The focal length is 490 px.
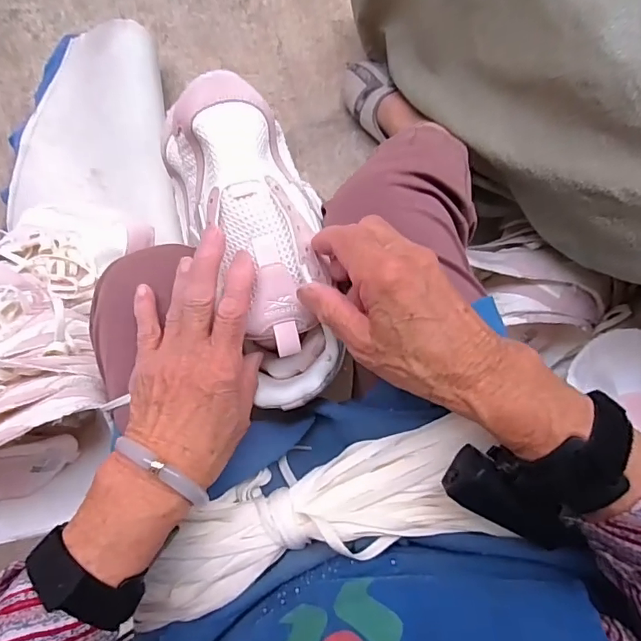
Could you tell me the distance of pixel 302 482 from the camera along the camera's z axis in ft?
1.141

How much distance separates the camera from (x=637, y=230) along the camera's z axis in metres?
0.454

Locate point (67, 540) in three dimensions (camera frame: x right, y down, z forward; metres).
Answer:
(-0.139, 0.121, 0.255)

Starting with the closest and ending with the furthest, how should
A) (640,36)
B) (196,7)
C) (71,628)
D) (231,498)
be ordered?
(71,628), (231,498), (640,36), (196,7)

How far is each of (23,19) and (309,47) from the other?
0.502 meters

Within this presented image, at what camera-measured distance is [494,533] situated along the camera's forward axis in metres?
0.320

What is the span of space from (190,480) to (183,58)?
75.7 cm

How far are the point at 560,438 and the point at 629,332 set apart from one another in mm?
413

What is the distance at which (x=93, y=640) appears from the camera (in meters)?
0.243

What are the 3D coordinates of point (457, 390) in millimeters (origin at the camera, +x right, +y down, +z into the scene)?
(70, 38, 266)

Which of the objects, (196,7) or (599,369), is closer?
(599,369)

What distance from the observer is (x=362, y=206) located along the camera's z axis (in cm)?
36.9

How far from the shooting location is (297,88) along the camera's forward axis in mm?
794

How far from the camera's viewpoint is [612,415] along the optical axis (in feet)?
0.892

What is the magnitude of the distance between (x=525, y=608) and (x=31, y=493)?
0.398 metres

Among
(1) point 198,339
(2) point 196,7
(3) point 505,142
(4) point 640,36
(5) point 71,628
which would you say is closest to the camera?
(5) point 71,628

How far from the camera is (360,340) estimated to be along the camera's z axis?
0.937 ft

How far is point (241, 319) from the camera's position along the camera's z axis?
0.310 meters

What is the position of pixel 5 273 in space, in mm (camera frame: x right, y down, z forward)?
(-362, -53, 542)

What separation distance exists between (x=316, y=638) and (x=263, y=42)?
820mm

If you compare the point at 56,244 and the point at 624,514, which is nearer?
the point at 624,514

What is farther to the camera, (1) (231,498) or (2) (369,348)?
(1) (231,498)

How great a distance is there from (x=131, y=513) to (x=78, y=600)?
0.048m
